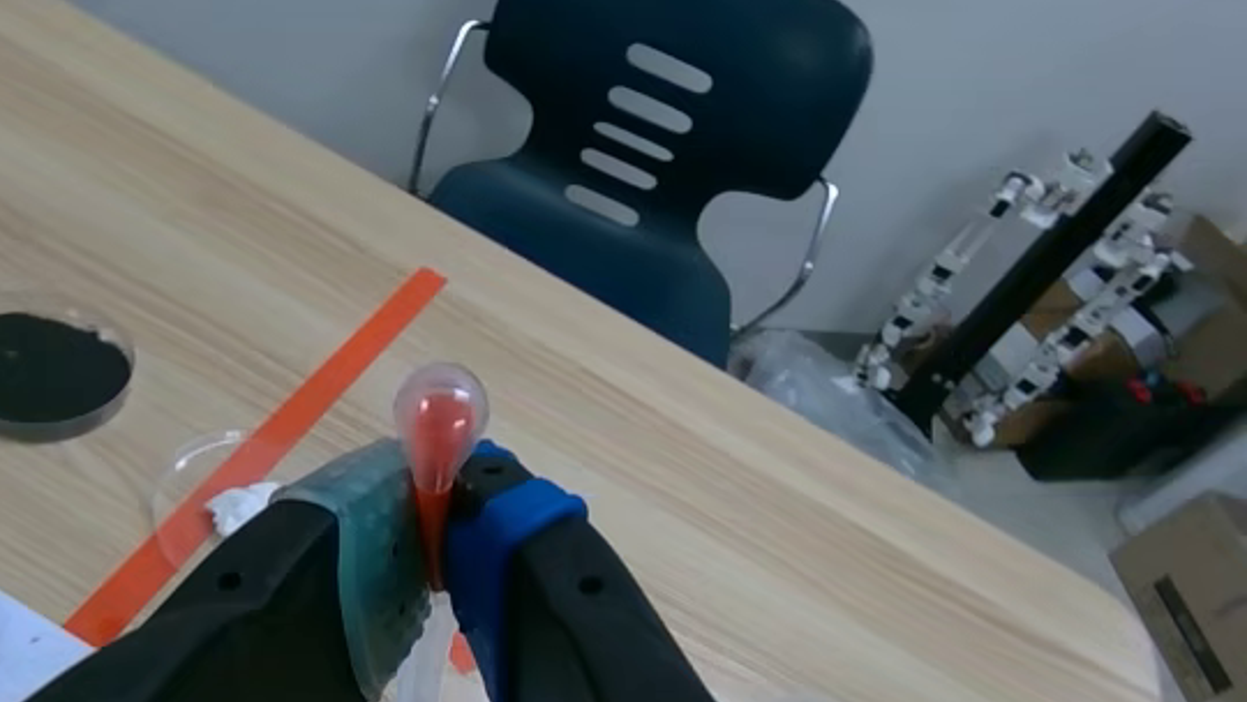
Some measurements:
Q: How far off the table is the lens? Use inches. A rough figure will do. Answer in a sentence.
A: The camera is at 14 inches.
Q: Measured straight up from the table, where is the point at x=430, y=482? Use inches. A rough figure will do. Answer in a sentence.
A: It's 11 inches up.
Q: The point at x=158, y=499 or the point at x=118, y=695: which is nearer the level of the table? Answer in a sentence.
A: The point at x=158, y=499 is lower.
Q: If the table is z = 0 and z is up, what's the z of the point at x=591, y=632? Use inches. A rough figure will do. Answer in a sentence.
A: It's 12 inches up.
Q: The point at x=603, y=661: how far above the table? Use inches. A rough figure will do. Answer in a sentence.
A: Its height is 12 inches.
